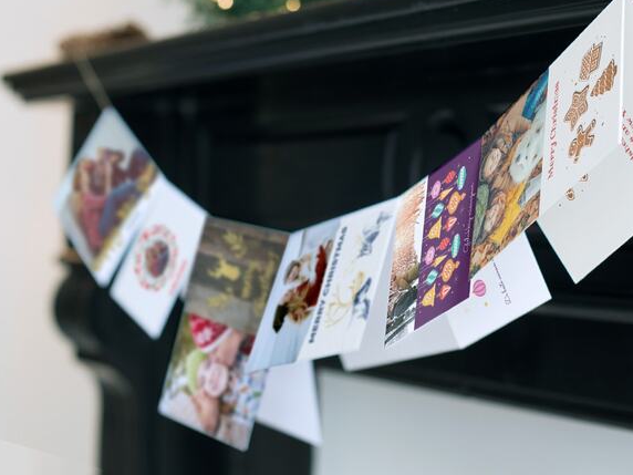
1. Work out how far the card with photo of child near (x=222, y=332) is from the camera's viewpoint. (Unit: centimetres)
The camera is 121.2 centimetres from the card with photo of child near (x=222, y=332).
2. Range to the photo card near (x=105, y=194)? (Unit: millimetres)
Around 1346 millimetres.
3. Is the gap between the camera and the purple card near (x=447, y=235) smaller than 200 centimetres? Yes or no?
yes
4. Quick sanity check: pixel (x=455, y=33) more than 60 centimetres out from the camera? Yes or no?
yes
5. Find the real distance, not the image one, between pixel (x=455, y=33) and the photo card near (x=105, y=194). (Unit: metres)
0.515 metres or so.
